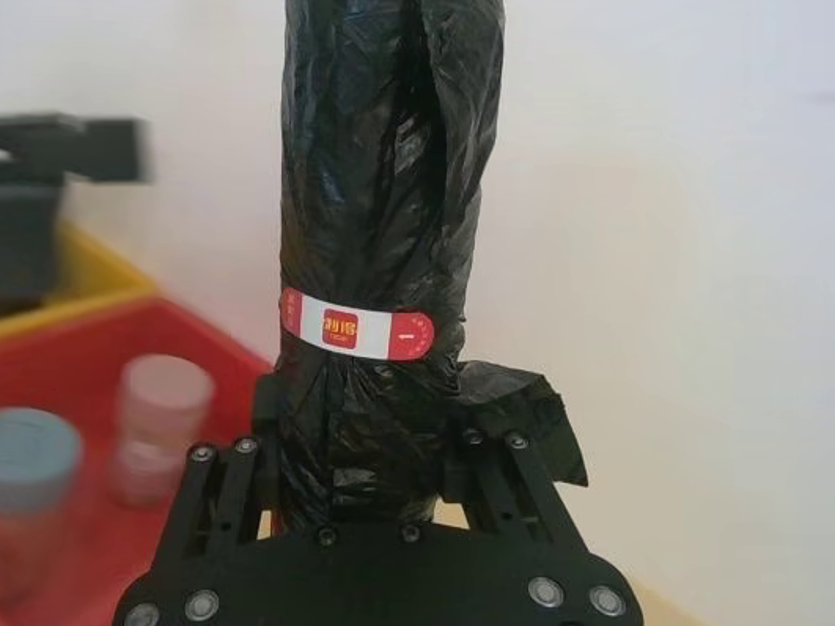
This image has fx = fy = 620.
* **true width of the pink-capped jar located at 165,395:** 4.3 centimeters.
